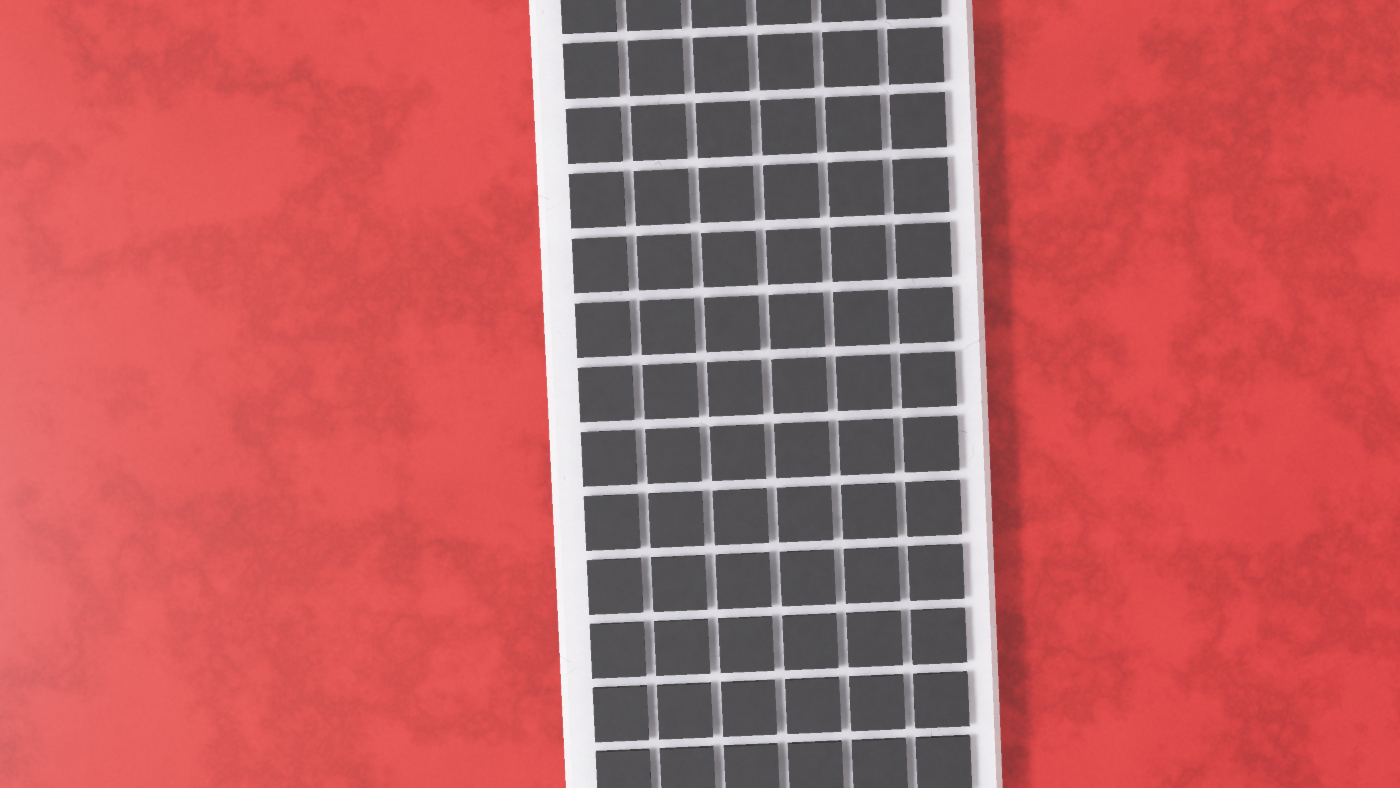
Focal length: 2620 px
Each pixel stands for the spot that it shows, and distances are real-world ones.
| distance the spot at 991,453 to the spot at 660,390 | 10.3 centimeters |
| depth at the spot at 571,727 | 77.9 centimeters |
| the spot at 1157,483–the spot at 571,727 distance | 19.0 centimeters |
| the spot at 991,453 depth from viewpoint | 78.9 centimeters |
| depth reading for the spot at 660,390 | 77.1 centimeters |
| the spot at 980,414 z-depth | 77.4 centimeters |
